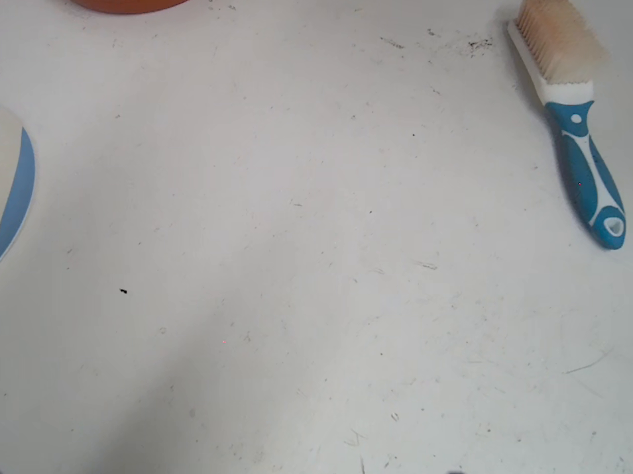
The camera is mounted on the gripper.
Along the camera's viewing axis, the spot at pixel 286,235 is 0.304 metres out.
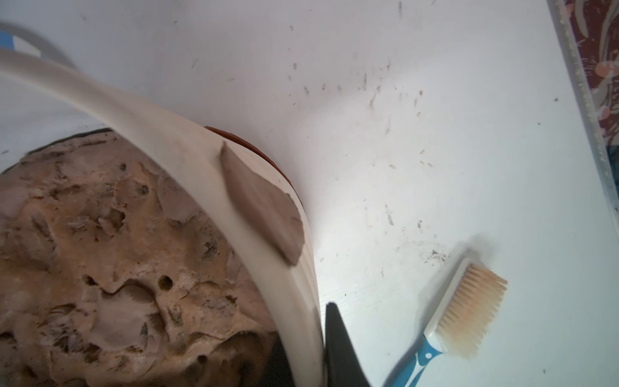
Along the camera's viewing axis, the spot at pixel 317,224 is 0.230 metres out.
